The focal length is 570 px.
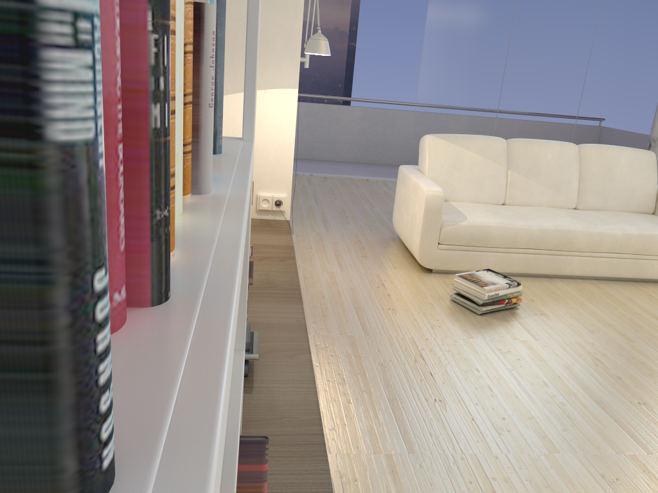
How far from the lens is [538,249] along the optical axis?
12.5 ft

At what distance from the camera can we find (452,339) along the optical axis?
2.86 metres

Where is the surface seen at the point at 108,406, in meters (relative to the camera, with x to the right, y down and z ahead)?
(-0.08, 0.06, 0.20)

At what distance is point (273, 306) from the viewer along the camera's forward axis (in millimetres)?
2657

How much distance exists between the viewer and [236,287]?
404 mm

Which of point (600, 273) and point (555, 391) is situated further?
point (600, 273)

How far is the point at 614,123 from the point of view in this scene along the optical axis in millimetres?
6898

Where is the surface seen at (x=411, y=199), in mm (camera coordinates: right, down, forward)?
(568, -325, 3917)

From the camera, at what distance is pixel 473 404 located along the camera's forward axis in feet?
7.55

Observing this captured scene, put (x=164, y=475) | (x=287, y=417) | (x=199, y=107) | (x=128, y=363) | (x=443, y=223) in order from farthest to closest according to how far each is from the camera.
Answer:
(x=443, y=223), (x=287, y=417), (x=199, y=107), (x=128, y=363), (x=164, y=475)

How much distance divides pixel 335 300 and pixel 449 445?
1310 millimetres

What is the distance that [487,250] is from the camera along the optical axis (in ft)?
12.3

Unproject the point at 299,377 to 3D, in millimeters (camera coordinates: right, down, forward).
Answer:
(-107, 477, 2078)

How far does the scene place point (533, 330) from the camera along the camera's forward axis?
305cm

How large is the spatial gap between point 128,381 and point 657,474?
2.23m

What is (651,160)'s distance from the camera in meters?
4.40

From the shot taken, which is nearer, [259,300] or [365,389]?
[365,389]

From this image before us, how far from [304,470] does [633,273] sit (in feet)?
10.6

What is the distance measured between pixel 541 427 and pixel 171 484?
224 cm

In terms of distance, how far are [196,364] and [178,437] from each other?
2.4 inches

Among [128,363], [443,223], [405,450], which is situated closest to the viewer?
[128,363]

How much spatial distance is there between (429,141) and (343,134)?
3615 mm

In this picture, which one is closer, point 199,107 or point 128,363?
point 128,363
